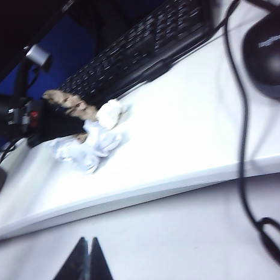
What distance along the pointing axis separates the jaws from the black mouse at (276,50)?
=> Approximately 12.6 centimeters.
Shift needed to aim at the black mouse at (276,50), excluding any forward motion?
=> It needs 11.5 centimeters to the right and 3.3 centimeters up.
